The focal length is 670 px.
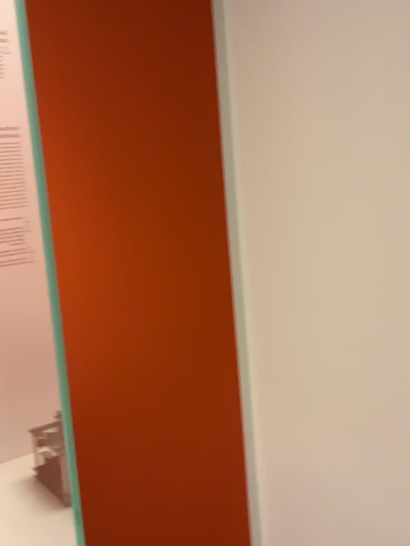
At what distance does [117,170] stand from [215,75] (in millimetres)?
321

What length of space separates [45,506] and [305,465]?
0.59 meters

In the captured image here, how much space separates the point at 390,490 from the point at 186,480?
1.46ft

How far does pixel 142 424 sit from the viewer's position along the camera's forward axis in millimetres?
1380

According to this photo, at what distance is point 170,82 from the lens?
134cm

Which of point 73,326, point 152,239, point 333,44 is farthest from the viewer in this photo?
point 152,239

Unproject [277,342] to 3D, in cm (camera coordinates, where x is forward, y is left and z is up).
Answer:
(142, -15, -15)

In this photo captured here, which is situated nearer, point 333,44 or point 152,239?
point 333,44

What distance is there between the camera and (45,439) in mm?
1245

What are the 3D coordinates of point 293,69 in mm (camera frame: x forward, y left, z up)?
(1248, -168, 386)

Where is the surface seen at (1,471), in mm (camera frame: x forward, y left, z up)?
(1205, 365, -355)

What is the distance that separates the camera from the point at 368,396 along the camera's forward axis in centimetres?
124

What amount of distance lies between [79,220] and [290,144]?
1.41 feet

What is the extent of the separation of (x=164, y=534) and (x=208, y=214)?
690 mm

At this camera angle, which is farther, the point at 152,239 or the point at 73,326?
the point at 152,239

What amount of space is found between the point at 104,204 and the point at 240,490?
744 mm

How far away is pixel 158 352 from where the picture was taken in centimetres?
139

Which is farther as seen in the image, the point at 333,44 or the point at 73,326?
the point at 73,326

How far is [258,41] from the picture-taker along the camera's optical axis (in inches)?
51.4

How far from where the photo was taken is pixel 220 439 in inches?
59.5

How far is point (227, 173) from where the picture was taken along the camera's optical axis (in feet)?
4.73

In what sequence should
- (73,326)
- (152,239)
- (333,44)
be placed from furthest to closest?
(152,239), (73,326), (333,44)

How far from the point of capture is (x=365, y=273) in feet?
3.92
